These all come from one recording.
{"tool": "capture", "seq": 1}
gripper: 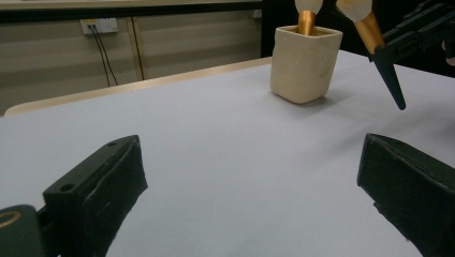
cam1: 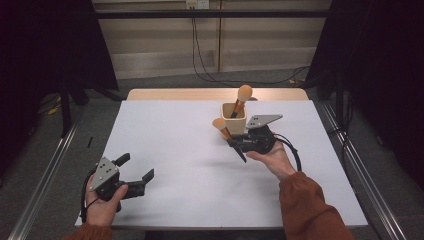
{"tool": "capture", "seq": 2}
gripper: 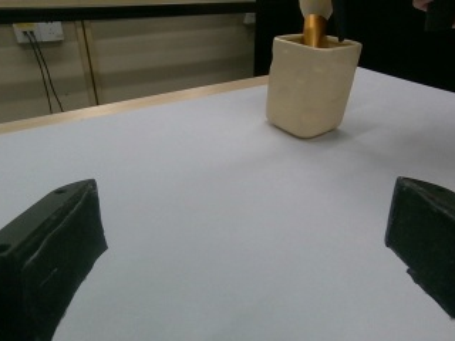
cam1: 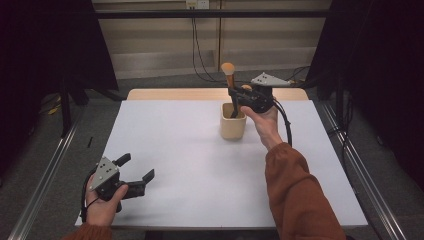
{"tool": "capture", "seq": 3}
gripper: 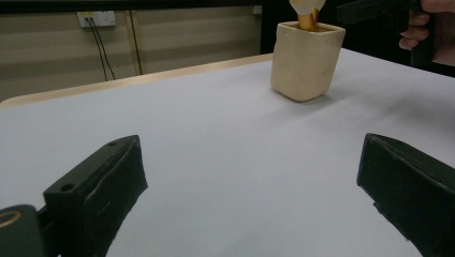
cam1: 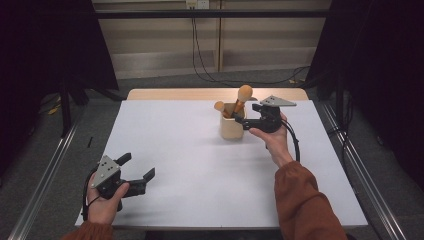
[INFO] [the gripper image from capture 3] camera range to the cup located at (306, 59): 33.2 centimetres
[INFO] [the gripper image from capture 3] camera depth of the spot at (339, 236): 18.5 centimetres
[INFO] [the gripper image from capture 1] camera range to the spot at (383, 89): 44.3 centimetres
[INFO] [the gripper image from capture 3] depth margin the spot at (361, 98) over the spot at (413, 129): 7.3 centimetres
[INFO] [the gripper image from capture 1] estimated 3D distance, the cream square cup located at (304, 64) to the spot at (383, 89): 21.5 centimetres
